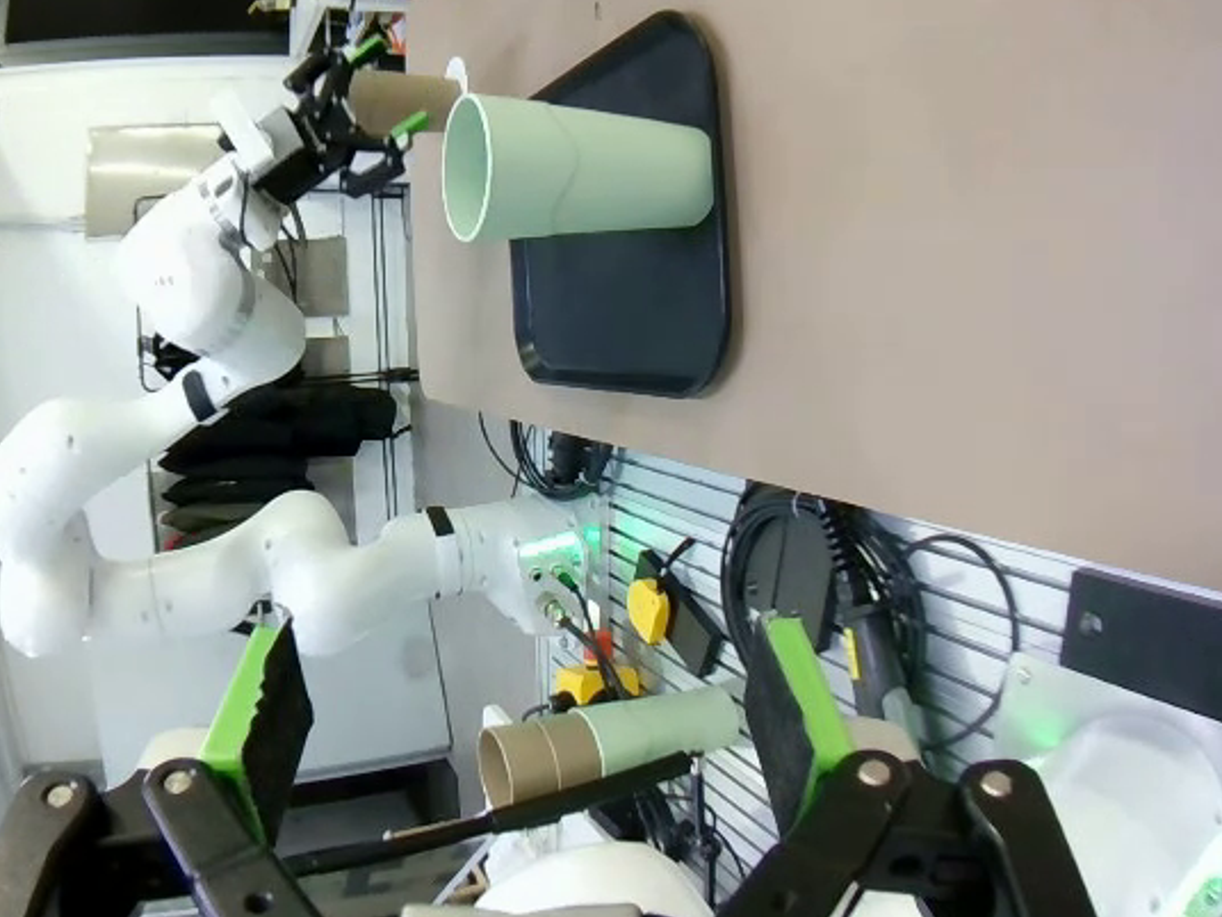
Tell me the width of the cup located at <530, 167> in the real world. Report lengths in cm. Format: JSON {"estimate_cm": 7.3}
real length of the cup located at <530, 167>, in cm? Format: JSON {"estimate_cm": 17.0}
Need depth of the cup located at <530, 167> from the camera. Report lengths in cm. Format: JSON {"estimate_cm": 43.9}
